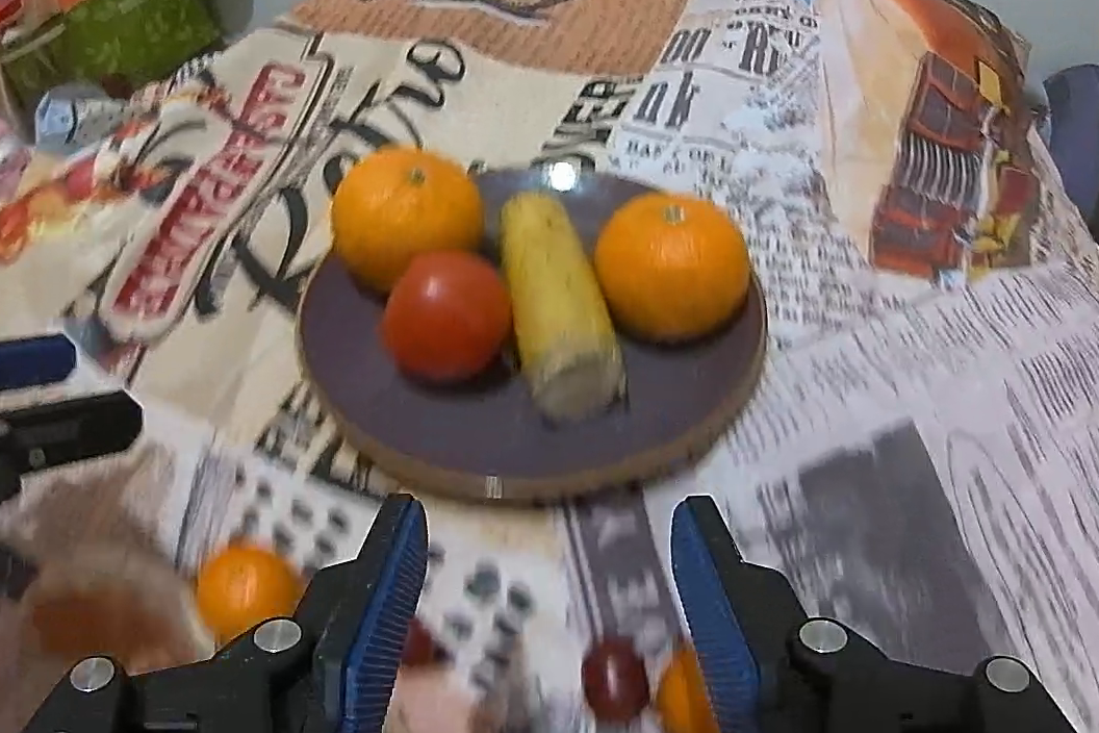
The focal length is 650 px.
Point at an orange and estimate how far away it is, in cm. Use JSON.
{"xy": [404, 201], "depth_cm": 25.1}
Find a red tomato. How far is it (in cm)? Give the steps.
Position in the image: (450, 304)
Endpoints: (415, 378), (479, 257)
Apparent size = √((479 - 415)² + (378 - 257)²) = 137 px
True size ≈ 5.0 cm
Distance from the camera = focal length · true size / apparent size = 650 · 5.0 / 137 = 23.7 cm
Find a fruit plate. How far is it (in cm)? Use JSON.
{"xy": [479, 440], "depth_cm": 22.9}
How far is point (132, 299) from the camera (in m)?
0.31
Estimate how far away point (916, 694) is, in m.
0.07
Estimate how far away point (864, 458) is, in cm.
21.8
